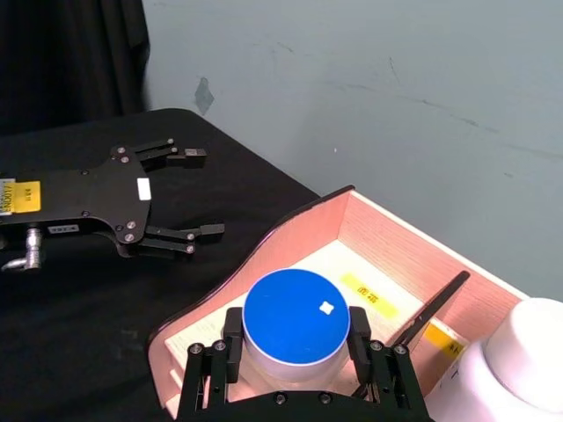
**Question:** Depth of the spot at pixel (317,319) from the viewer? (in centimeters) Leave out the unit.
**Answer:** 14.9

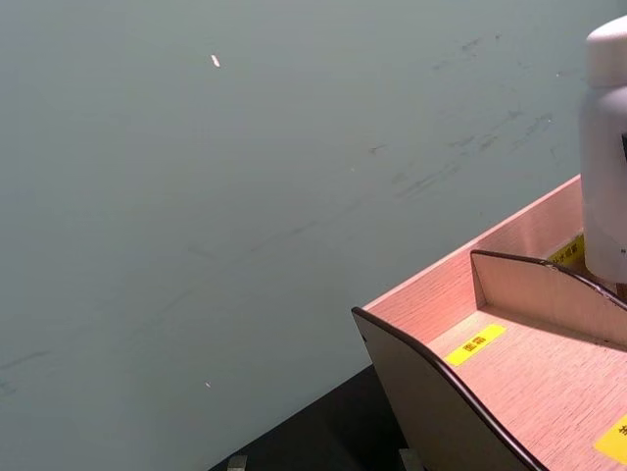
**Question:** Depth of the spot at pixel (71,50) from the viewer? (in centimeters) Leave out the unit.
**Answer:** 30.6

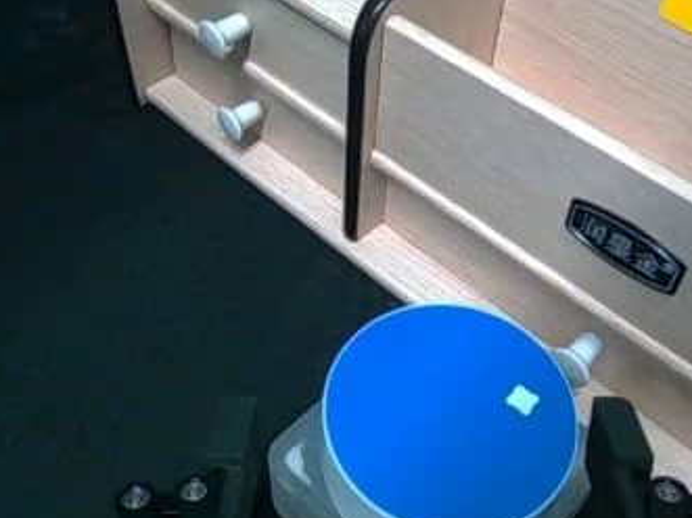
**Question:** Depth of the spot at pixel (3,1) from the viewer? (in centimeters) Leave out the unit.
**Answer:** 35.6

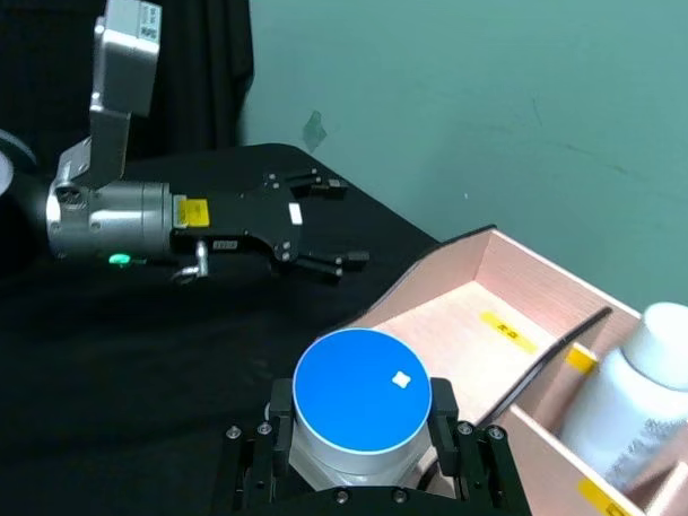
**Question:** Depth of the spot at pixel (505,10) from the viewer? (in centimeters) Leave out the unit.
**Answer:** 46.3

